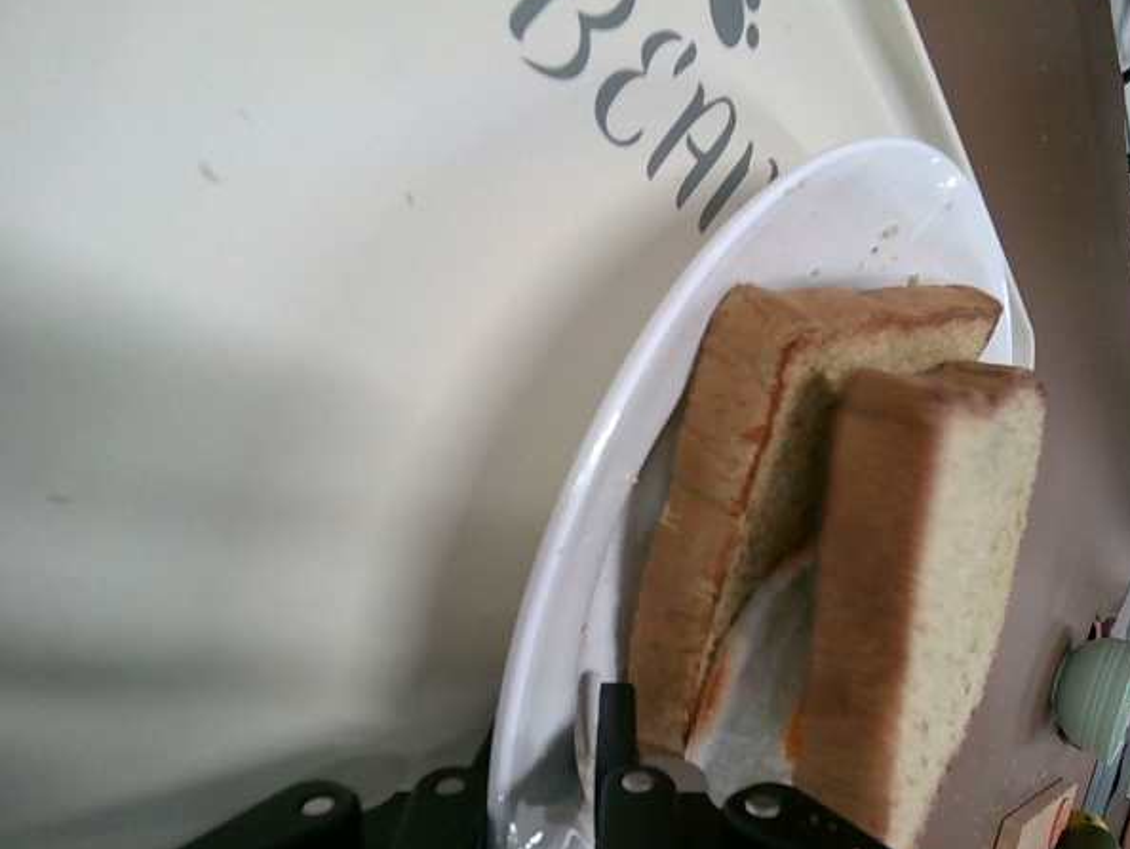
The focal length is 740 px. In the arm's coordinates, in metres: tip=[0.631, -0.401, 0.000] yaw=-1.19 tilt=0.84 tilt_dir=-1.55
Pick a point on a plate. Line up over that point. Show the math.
Plate: pixel (881, 212)
Where the gripper would land: (561, 722)
Offset right in the picture ≈ 0.082 m
Offset up in the picture ≈ 0.106 m
Picture right, in the arm's axes = (cos(yaw), sin(yaw)) = (cos(-1.19), sin(-1.19)) = (0.372, -0.928)
Picture up, in the arm's axes = (-sin(yaw), cos(yaw)) = (0.928, 0.372)
Move = offset right × picture right + offset up × picture up = 0.082 × (0.372, -0.928) + 0.106 × (0.928, 0.372) = (0.129, -0.037) m
Target = tip + move = (0.631, -0.401) + (0.129, -0.037) = (0.760, -0.438) m
Distance to move = √(0.129² + (-0.037)²) = 0.134 m
Already lined up (within 0.02 m)? 0.134 ≥ 0.02, so no
